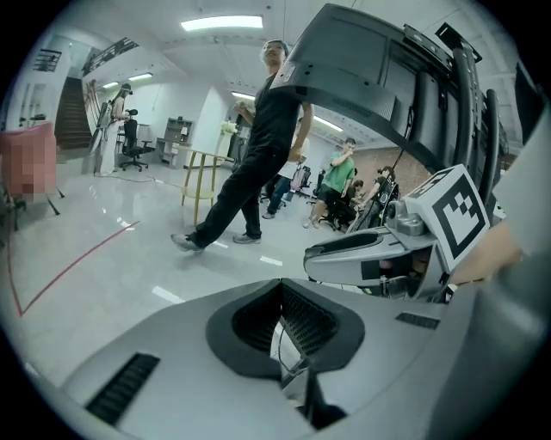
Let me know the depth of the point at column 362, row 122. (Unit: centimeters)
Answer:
~27.7 cm
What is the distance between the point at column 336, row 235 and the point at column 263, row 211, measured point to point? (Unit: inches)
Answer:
~60.1 in
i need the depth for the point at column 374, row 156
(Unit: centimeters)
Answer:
~327.8 cm
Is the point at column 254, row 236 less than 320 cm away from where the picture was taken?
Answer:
yep
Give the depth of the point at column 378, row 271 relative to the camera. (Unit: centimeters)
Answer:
~8.5 cm
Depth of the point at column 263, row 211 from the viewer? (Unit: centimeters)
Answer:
~227.5 cm
